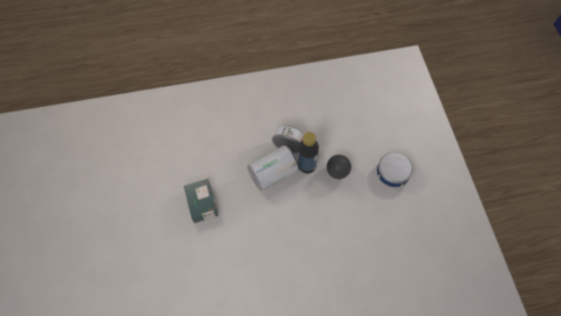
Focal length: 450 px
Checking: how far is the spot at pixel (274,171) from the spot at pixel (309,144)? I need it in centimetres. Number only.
12
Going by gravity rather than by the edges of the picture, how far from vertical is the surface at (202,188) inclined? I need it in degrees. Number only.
90
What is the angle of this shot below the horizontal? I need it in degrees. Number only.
64
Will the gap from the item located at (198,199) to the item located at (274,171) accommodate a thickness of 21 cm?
no
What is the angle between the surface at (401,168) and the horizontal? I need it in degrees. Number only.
0
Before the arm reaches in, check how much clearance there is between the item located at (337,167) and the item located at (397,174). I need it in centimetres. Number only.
7
